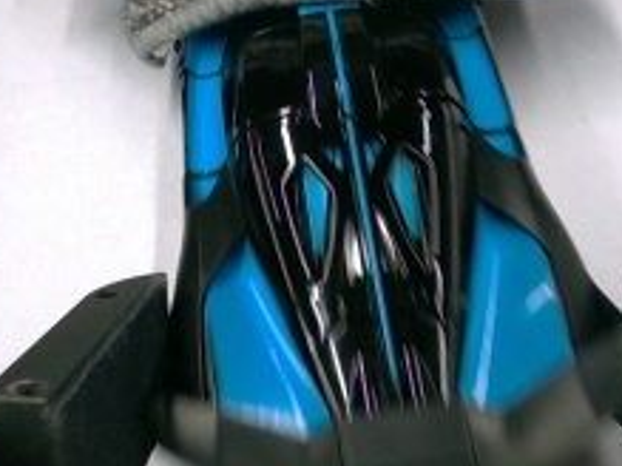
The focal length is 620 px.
The point at column 160, row 350 is at a depth of 8.2 cm.
The estimated depth of the point at column 447, row 328 from the camera is 7.9 cm.
The 3D distance between the point at column 569, row 152 and the car @ column 370, row 251 comes to 7.4 cm.
Looking through the camera, the car @ column 370, row 251 is about 8.6 cm away.
Relative to the camera, the point at column 569, row 152 sits at a depth of 13.7 cm.
